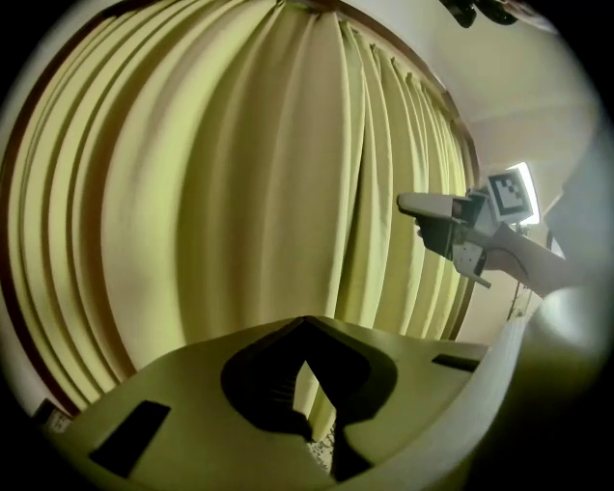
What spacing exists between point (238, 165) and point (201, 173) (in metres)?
0.082

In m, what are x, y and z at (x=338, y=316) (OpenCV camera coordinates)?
(0.093, 0.212, 0.402)

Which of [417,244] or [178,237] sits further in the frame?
[417,244]

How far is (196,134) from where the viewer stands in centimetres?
21.2

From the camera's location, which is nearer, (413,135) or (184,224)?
(184,224)

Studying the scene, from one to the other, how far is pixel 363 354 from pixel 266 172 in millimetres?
310

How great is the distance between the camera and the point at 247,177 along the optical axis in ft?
0.872

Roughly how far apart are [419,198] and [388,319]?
0.524m

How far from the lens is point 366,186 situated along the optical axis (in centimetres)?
36.7

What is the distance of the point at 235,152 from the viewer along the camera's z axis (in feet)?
0.843

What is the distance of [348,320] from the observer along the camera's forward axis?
396 mm

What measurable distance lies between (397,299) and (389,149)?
21.67 inches

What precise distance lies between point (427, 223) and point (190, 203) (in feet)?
1.348

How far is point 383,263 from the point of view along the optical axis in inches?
16.99

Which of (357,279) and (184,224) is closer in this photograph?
(184,224)

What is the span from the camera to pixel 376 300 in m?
0.432

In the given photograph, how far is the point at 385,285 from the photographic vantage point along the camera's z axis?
491 mm

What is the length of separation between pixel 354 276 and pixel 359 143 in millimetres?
374

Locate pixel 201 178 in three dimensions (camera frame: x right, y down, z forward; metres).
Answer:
(-0.217, -0.136, 0.244)

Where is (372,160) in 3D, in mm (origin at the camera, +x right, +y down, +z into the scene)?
(189, -245, 364)

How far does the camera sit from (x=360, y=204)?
0.369 metres
